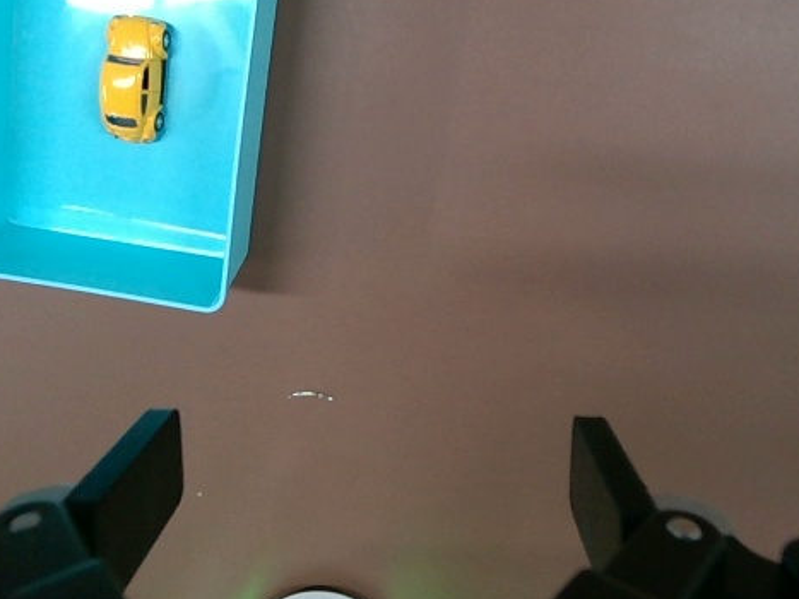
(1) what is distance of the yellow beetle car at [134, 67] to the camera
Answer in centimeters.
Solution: About 53.4cm.
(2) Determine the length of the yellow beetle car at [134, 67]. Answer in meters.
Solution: Probably 0.104m.
